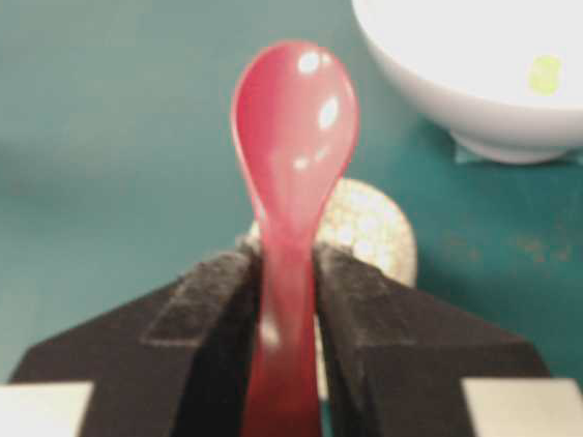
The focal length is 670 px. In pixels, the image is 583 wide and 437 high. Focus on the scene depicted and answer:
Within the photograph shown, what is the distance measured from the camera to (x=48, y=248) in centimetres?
30.1

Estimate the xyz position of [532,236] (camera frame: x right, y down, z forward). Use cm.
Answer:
(10.1, 0.8, 28.0)

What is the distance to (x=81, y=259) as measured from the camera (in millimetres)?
295

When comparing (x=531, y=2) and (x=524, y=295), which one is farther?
(x=531, y=2)

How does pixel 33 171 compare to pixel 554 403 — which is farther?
pixel 33 171

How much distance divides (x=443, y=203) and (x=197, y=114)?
13.6 centimetres

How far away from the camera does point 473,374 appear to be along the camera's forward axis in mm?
80

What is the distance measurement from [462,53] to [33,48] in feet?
0.812

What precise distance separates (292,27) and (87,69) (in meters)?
0.119

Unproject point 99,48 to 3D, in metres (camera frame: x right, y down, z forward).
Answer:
(-0.112, -0.099, 0.396)

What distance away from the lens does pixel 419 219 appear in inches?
11.48

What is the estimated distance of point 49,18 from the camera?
0.423 meters

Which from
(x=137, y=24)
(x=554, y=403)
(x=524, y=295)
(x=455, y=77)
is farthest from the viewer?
(x=137, y=24)

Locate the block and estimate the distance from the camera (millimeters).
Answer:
[547,74], 314 millimeters

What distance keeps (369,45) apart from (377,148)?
6.2 cm

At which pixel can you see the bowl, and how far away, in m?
(467, 95), 0.239 m

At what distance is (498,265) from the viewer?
27.2 centimetres

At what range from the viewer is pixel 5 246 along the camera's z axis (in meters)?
0.303

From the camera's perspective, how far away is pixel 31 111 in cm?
36.5
